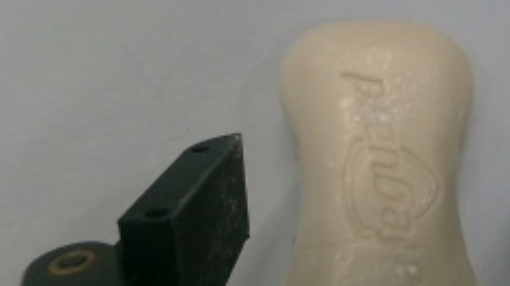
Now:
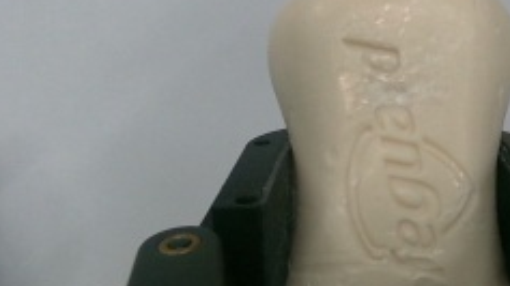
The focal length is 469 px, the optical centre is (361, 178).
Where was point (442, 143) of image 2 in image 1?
moved
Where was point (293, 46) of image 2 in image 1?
moved
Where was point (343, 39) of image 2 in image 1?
moved
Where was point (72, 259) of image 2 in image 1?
out of view
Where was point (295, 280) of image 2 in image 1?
moved
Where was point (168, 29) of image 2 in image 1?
out of view
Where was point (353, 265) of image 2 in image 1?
moved
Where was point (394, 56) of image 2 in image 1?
moved
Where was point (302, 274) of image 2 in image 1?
moved
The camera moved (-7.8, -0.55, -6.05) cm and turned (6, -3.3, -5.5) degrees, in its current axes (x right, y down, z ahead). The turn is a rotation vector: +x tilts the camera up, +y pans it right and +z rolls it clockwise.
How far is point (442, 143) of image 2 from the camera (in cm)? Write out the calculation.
In image 1: it moved, so can't triangulate
Depth by eye ~ 8.1 cm
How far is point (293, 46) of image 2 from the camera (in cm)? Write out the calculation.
In image 1: it moved, so can't triangulate
Depth by eye ~ 8.4 cm
